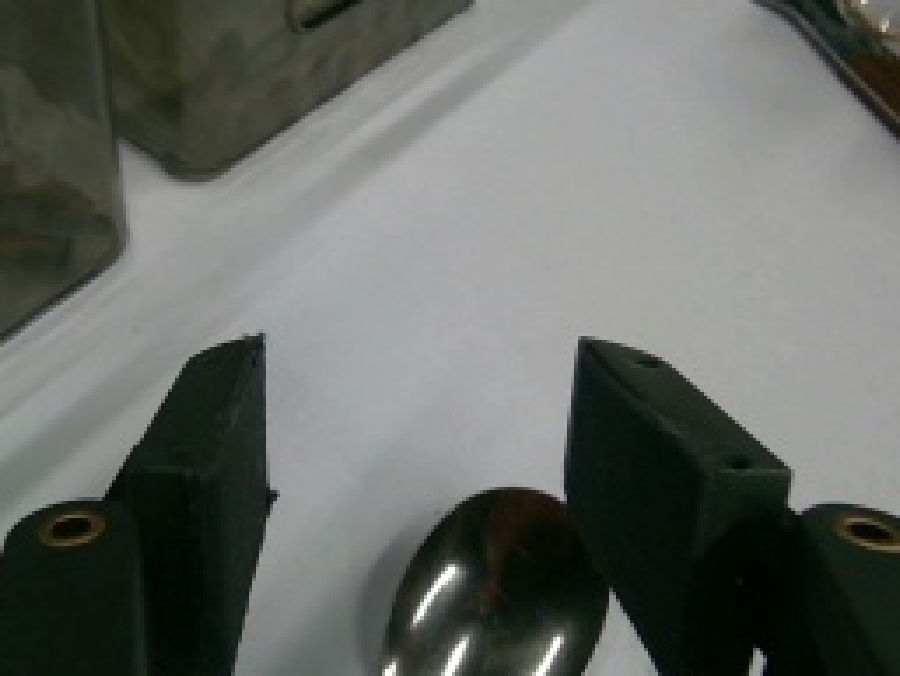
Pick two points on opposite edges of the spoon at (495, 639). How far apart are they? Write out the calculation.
Physical span ~ 3.7 cm
Opposite edges: (393, 605), (582, 668)
Span in the image = sqrt((582 - 393)**2 + (668 - 605)**2) = 199 px
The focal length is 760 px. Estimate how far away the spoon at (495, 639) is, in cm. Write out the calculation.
Depth = focal length * physical span / span in the image = 760 * 3.7 / 199 = 14.1 cm
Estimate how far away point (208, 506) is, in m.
0.072
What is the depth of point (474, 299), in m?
0.198
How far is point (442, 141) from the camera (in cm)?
23.4
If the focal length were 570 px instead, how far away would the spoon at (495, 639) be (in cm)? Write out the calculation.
Depth = focal length * physical span / span in the image = 570 * 3.7 / 199 = 10.6 cm
